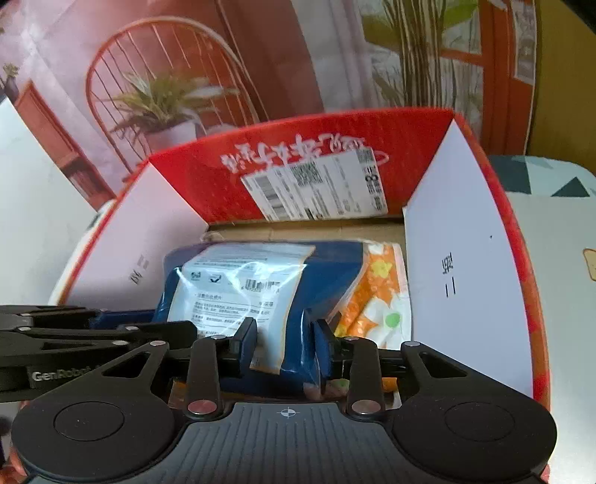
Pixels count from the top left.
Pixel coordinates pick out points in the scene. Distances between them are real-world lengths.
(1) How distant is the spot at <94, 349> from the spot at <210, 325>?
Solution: Approximately 7.5 cm.
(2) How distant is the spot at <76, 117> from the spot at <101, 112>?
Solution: Approximately 10.0 cm.
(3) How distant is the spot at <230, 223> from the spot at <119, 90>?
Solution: Approximately 43.7 cm.
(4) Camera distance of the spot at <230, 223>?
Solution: 32.9 cm from the camera.
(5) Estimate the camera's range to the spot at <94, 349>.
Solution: 10.0 cm from the camera.
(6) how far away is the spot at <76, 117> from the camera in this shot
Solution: The camera is 49.0 cm from the spot at <76, 117>.
